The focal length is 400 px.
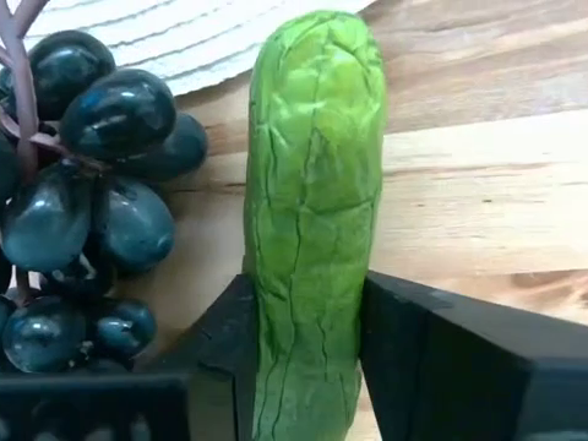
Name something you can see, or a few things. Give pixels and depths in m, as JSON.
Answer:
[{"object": "green cucumber", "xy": [311, 210], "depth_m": 0.084}]

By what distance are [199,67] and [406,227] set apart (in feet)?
0.244

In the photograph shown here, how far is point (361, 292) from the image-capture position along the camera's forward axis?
0.304 ft

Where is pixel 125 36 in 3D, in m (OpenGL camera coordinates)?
(-0.046, 0.051, -0.105)

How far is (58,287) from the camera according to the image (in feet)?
0.317

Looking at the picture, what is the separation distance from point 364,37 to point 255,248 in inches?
1.94

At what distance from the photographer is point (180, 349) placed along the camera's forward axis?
6.3cm

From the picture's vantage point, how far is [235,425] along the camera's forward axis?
0.059 meters

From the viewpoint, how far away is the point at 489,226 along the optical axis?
0.118 m

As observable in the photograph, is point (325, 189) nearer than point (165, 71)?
Yes

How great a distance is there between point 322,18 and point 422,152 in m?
0.049

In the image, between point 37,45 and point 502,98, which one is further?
point 502,98

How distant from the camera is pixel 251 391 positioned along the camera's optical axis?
0.076 metres

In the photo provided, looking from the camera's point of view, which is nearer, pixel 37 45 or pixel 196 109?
pixel 37 45

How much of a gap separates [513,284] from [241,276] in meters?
0.082

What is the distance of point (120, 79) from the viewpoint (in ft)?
0.258

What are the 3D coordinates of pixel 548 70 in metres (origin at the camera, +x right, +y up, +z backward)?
(0.063, 0.037, -0.103)

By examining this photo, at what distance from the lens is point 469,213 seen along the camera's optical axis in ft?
0.385
